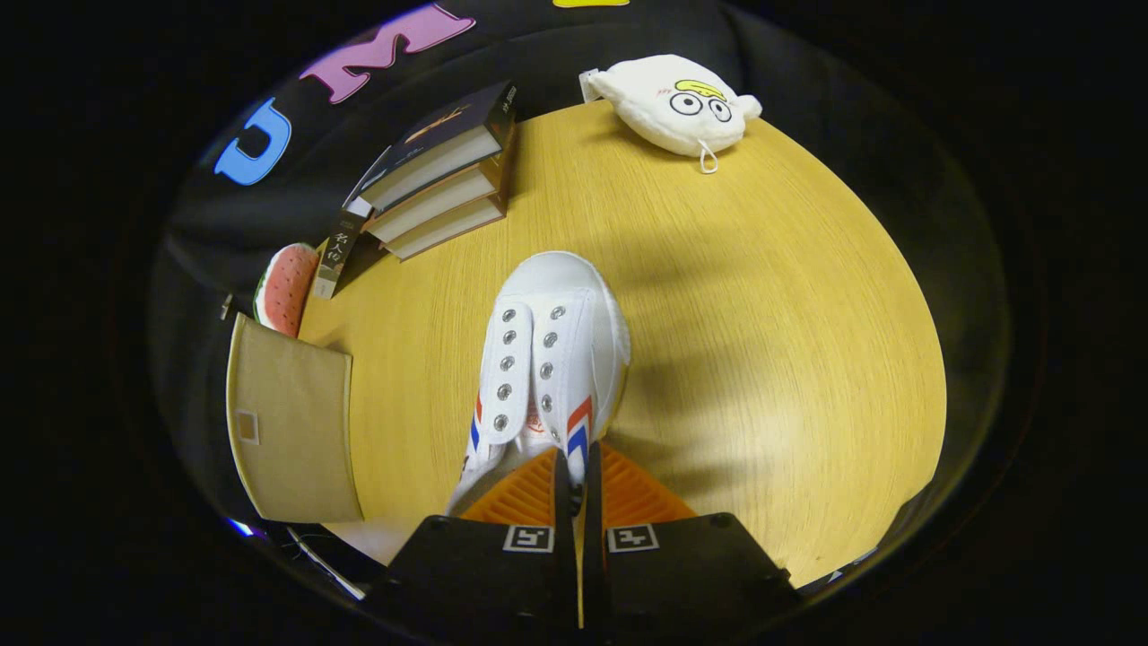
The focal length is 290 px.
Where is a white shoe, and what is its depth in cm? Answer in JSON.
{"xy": [556, 351], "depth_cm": 14.9}
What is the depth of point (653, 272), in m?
0.207
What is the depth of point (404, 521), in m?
0.209
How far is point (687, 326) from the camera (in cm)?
18.8
